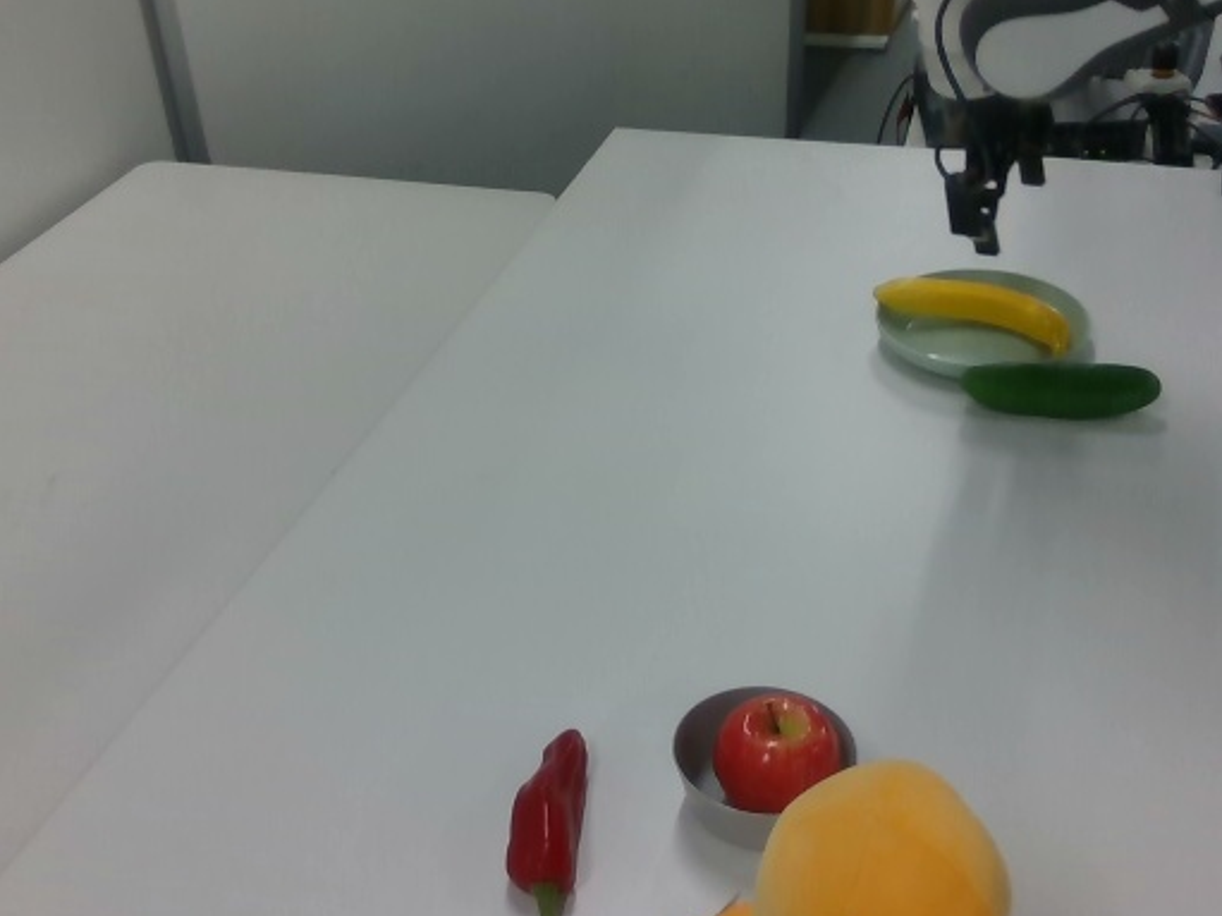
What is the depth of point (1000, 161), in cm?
126.1
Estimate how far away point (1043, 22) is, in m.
1.013
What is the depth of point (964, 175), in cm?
124.7
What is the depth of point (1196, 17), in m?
0.972
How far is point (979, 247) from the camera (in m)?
1.313
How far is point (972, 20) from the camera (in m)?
1.050
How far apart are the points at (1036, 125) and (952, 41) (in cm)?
20.3
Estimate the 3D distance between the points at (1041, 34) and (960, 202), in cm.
25.1
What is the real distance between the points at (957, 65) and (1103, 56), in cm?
17.1
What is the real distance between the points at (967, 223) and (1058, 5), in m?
0.289
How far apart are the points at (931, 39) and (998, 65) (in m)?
0.140
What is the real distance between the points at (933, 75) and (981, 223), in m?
0.142
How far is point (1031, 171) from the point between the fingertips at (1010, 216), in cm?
4.7
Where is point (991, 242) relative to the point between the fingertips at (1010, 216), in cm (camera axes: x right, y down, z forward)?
-2.8, 3.0, -3.2
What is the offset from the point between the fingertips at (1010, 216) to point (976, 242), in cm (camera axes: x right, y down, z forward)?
-4.1, 3.0, -3.2
